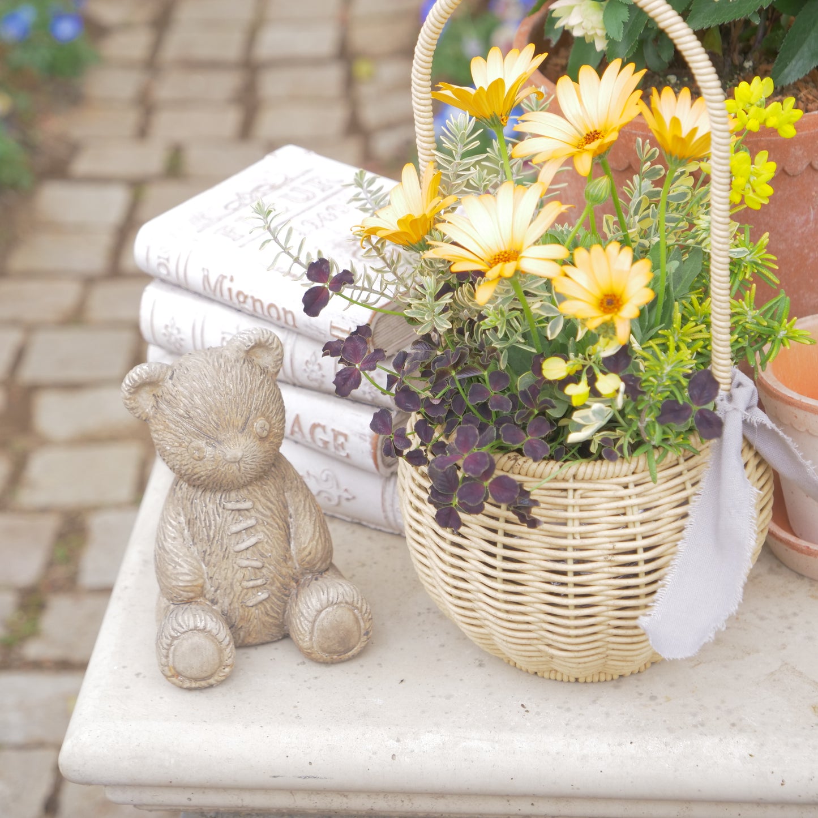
Side to side, the width of the stack of white books at 262,296 is about 15 cm.
The maximum extent of the yellow daisy flower at 501,237 is roughly 5 cm.
Looking through the camera, the flower stem at 663,240 is about 60 cm away.
Straight-line distance, the yellow daisy flower at 501,237 to the flower stem at 663,240: 6 cm.
